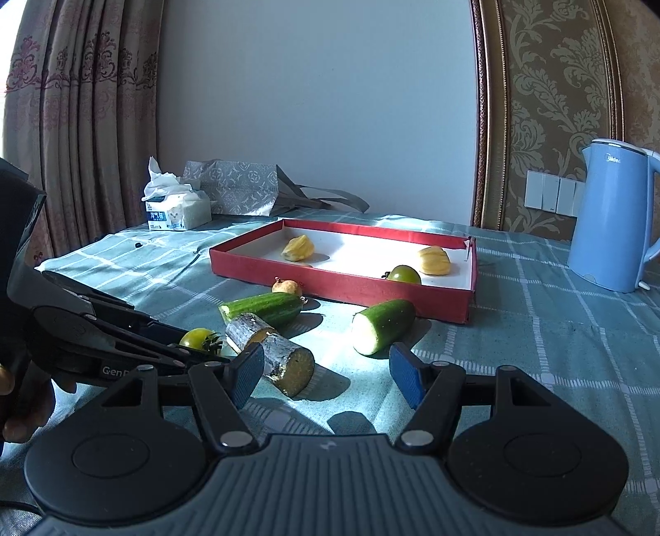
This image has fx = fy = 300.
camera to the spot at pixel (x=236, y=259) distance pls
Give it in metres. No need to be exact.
0.35 metres from the camera.
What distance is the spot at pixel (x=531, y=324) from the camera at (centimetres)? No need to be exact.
Its depth is about 26 centimetres.
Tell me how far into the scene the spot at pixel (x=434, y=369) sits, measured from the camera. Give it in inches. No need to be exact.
Roughly 4 inches from the viewpoint.
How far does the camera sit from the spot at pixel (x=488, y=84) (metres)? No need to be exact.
Approximately 0.54 metres.
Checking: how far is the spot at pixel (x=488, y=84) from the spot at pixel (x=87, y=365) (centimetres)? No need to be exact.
That's roughly 80 centimetres.
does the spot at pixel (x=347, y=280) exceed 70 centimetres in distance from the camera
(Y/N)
N
